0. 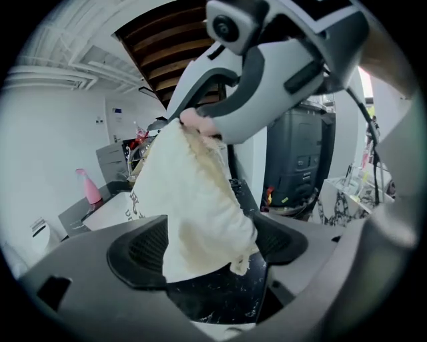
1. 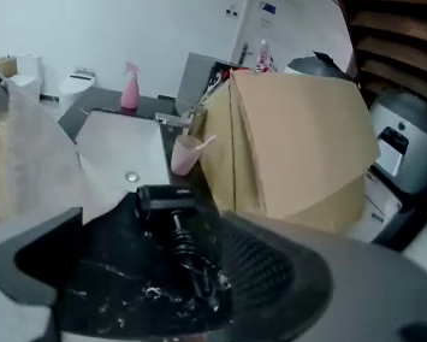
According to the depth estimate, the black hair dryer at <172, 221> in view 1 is 35.3 centimeters from the camera.
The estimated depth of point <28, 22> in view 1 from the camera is 98.4 centimeters.
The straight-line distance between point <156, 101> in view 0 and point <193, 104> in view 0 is 381.9 centimeters.
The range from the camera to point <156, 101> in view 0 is 273.7 centimeters.
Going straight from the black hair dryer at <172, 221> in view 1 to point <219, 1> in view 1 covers 277.2 centimeters.
